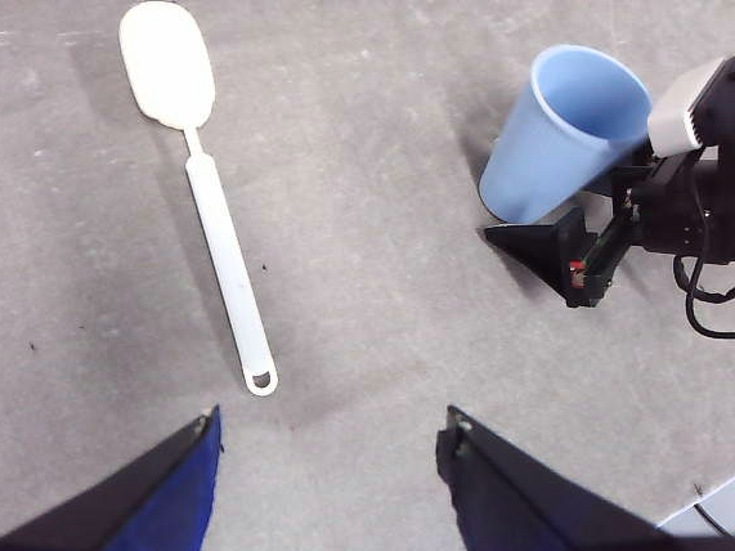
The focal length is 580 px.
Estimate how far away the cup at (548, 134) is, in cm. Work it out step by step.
Actual span: about 7.4 cm
Edges: (509, 116), (612, 165)
Span in the image = sqrt((612 - 509)^2 + (165 - 116)^2) = 114 px
Depth = focal length * actual span / span in the image = 580 * 7.4 / 114 = 37.6 cm
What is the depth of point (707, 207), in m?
0.325
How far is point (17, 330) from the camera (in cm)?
34.3
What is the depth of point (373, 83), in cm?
48.4
